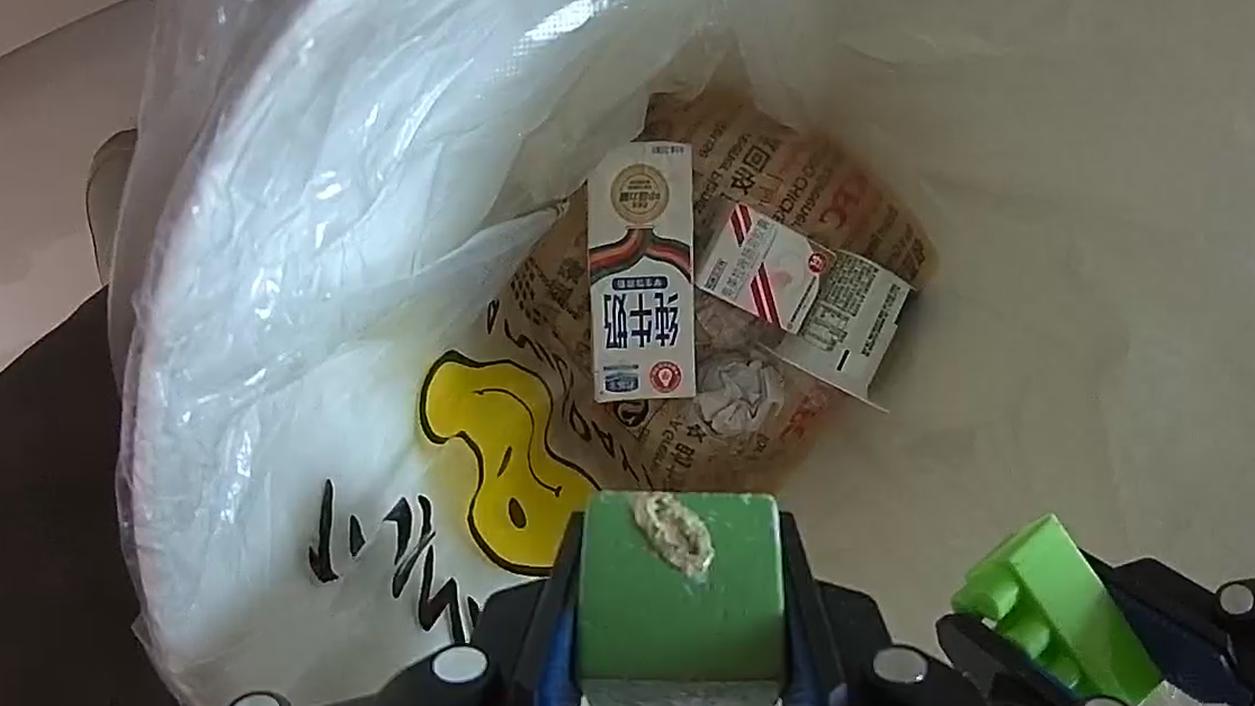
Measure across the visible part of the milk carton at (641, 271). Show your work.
Physical size ≈ 4.8 cm
Edges: (589, 273), (693, 271)
Size in pixels = √((693 − 589)² + (273 − 271)²) = 104 px
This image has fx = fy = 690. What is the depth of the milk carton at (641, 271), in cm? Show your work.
Depth = focal length × physical size / size in pixels = 690 × 4.8 / 104 = 31.8 cm
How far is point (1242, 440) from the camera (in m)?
0.14
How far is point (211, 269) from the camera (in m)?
0.07
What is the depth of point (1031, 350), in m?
0.24
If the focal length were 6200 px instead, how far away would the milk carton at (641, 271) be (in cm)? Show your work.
Depth = focal length × physical size / size in pixels = 6200 × 4.8 / 104 = 286.2 cm
